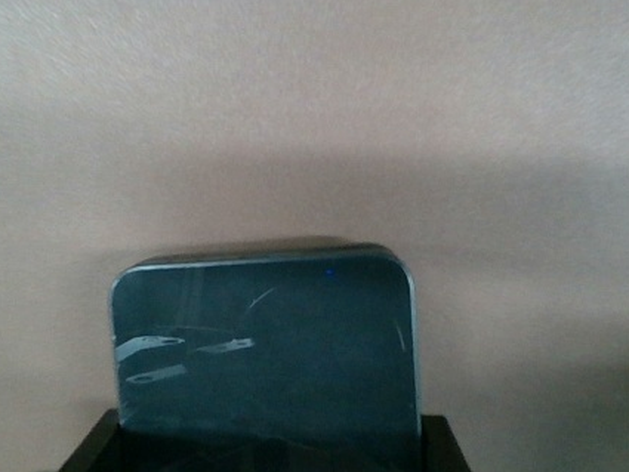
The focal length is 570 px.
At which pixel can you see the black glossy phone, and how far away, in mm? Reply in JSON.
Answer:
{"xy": [265, 344], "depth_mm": 141}

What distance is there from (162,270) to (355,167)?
5.8 centimetres

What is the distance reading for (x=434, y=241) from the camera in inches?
6.39

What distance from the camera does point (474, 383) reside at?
0.171 metres

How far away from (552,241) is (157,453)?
12.1cm

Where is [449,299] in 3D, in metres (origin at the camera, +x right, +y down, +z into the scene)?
(0.039, 0.018, 0.166)

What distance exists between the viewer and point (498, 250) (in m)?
0.163

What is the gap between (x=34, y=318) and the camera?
16.2 centimetres

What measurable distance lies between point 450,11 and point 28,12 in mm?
110

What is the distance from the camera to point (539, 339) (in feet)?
0.555

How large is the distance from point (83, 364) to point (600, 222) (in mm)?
154

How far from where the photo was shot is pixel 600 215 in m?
0.163

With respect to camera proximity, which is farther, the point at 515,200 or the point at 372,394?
the point at 515,200

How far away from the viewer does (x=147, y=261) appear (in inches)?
5.87

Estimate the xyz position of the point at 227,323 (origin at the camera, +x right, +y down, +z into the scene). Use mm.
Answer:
(-21, 21, 141)

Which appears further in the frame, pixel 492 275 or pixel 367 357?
pixel 492 275

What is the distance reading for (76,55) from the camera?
149 mm
